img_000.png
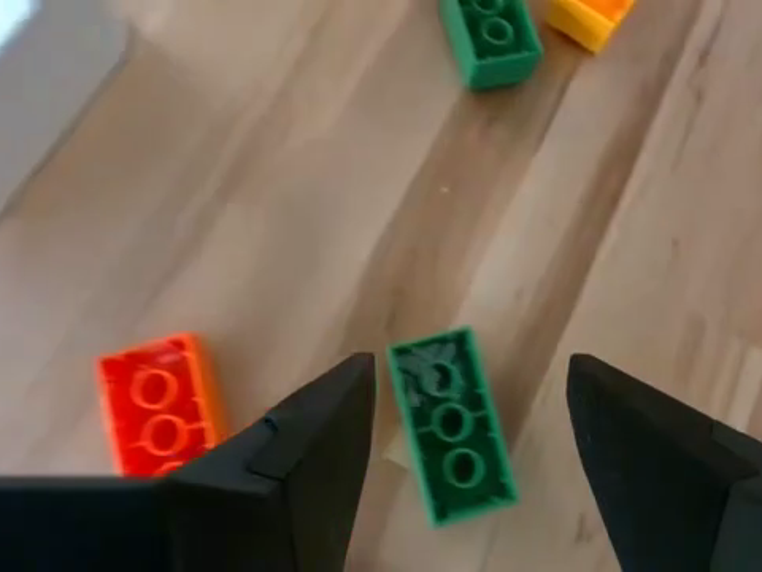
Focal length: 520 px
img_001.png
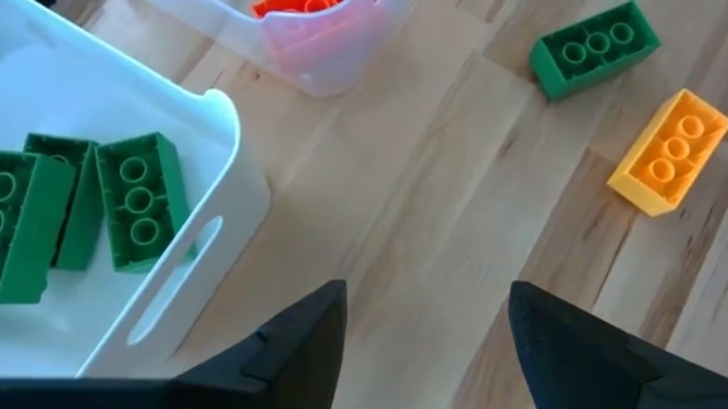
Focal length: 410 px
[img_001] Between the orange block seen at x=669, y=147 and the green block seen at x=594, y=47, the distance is 7.1 centimetres.
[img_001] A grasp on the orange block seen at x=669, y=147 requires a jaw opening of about 3.6 centimetres.
